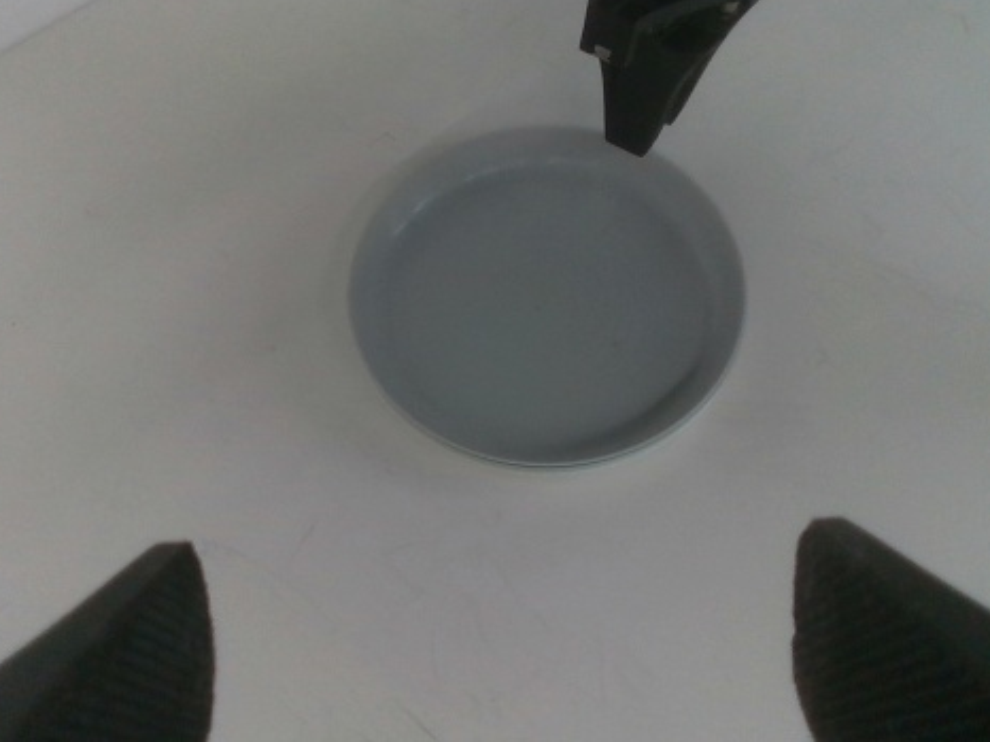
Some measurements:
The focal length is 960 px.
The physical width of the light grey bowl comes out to 7.4 in.
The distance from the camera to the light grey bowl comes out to 19.3 in.
